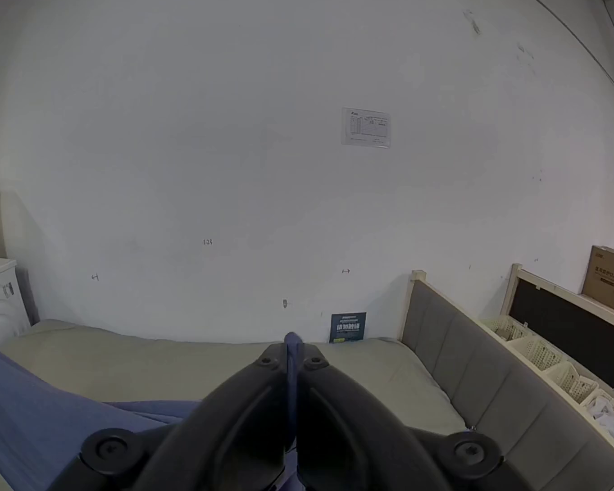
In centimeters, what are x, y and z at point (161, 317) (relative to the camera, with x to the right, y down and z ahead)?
(-69.4, 35.0, 106.8)

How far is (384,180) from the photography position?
3.506 feet

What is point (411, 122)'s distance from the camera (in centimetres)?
101.9

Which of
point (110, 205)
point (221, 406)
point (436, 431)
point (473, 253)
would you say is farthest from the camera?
point (473, 253)

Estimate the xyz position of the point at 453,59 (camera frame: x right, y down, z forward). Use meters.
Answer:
(0.779, -0.957, 0.957)

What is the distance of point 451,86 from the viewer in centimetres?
99.4

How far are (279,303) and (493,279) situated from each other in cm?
127.6

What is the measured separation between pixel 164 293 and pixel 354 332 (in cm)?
93.6

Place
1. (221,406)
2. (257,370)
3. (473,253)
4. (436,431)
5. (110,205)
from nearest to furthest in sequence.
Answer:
(221,406)
(257,370)
(436,431)
(110,205)
(473,253)

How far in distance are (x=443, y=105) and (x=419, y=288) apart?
886mm

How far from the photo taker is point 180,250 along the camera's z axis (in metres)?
1.020

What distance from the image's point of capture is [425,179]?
3.580ft

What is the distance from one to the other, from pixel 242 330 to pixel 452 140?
1373mm

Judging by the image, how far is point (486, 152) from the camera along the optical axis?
43.27 inches

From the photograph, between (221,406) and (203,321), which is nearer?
(221,406)

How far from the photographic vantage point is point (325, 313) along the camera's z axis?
1176 millimetres

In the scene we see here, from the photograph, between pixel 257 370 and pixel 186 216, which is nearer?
pixel 257 370

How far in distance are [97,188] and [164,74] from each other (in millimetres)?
600

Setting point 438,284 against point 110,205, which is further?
point 438,284

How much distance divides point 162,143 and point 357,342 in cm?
125.7

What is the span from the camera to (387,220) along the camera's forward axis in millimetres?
1112

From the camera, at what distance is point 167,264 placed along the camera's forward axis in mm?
1024

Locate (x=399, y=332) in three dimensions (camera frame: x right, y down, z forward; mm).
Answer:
(473, 445, 1209)
